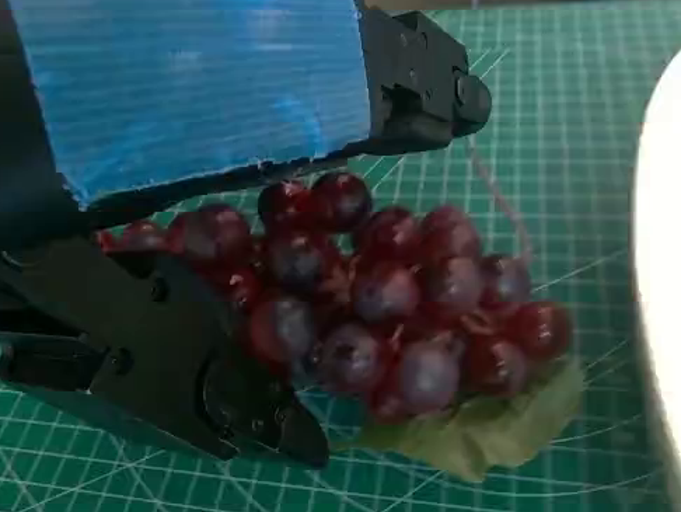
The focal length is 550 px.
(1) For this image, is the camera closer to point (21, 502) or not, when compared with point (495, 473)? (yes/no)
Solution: no
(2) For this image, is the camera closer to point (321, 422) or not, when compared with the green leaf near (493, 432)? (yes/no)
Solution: no
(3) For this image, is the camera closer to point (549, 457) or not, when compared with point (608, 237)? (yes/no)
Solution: yes
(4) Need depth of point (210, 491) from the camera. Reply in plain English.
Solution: The distance between the lens and point (210, 491) is 17.3 centimetres.
